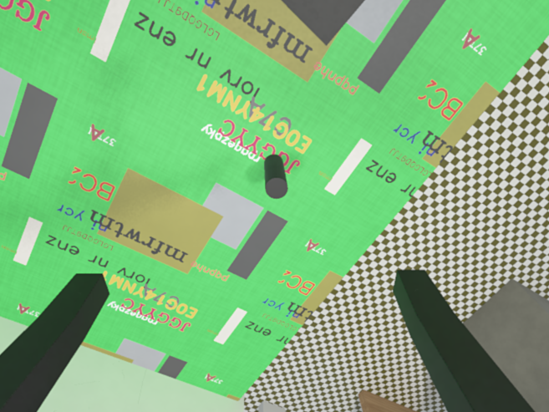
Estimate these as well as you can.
Measure pixel <465, 48> to the cylinder at <275, 177>, straight line. A rough figure will do. -> 0.24 m
How far would I have to move to get from pixel <327, 323> to pixel <203, 43> in a straight line? A rough figure will do. -> 1.27 m
How far is the cylinder at <275, 177> from where the picture was taken? A rough figure will do. -> 0.34 m
Distance from camera to pixel <101, 73>: does it exceed 0.2 m? -> yes
